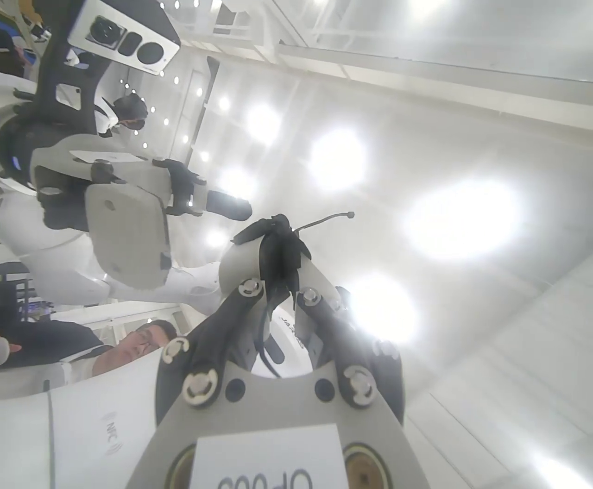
**Question:** Depth estimate for the spot at (365,222), please. Reply in plain English.
**Answer:** The spot at (365,222) sits about 14.4 ft away.

**Question:** Estimate how far the spot at (458,11) lies from the spot at (476,60) in the physical scene. Reply in plain English.
**Answer:** Best guess: 2.8 ft.

**Question:** Depth of the spot at (476,60) from the viewer? Reply in plain English.
**Answer:** Approximately 10.9 ft.

**Question:** From where this photo was taken, how far away is the spot at (518,83)? Reply in plain English.
**Answer:** Its depth is about 10.2 ft.

**Question:** Camera-to-spot at (376,256) range? Reply in plain English.
**Answer:** I'd estimate 14.5 ft.

**Question:** Can you tell how far the spot at (404,226) is from the camera? Reply in plain English.
**Answer:** Approximately 13.9 ft.

**Question:** Looking at this photo, what's the depth of the spot at (458,11)? Reply in plain English.
**Answer:** 11.0 ft, roughly.

**Question:** please estimate depth for the spot at (452,150)
Reply in plain English.
**Answer:** Around 12.7 ft.

